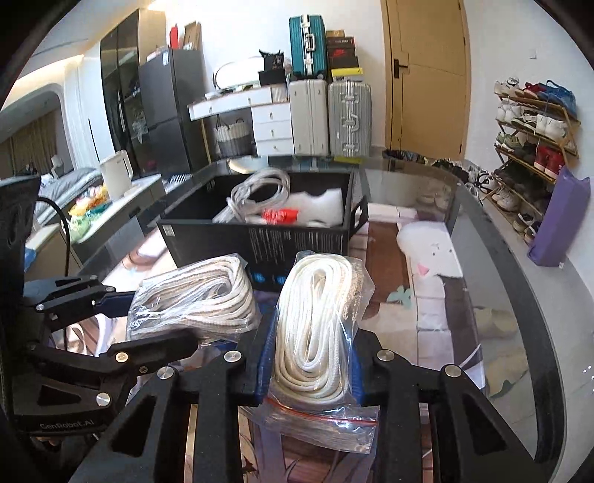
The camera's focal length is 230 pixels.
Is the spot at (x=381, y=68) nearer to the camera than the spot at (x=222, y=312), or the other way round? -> Should be the spot at (x=222, y=312).
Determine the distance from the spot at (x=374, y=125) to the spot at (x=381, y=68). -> Best guess: 0.644 m.
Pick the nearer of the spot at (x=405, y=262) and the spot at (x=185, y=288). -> I'd say the spot at (x=185, y=288).
